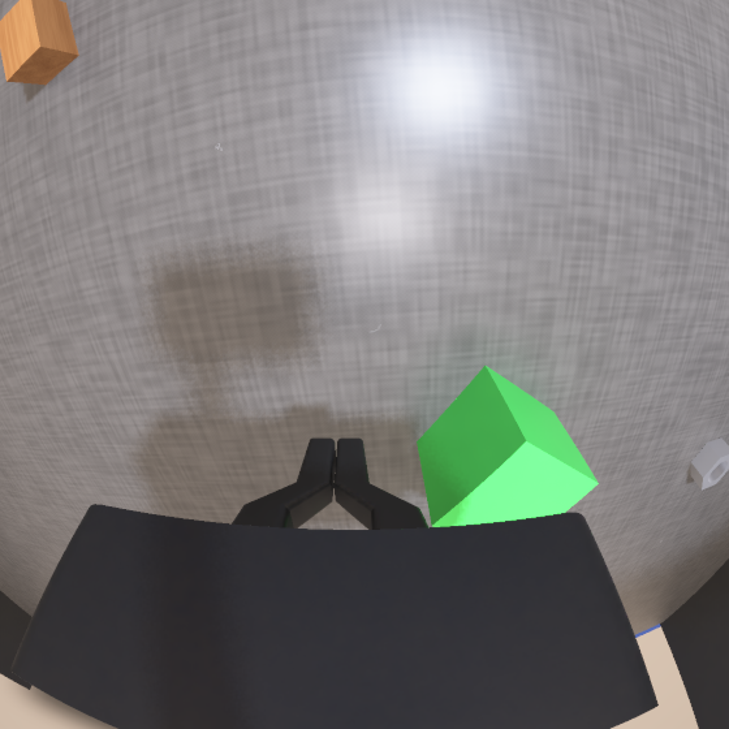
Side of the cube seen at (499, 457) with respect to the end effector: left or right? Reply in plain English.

The answer is right.

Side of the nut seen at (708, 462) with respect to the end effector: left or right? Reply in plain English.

The answer is right.

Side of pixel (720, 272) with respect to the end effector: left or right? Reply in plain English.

The answer is right.

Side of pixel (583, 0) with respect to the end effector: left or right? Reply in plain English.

The answer is right.

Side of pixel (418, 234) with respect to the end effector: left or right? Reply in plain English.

The answer is right.

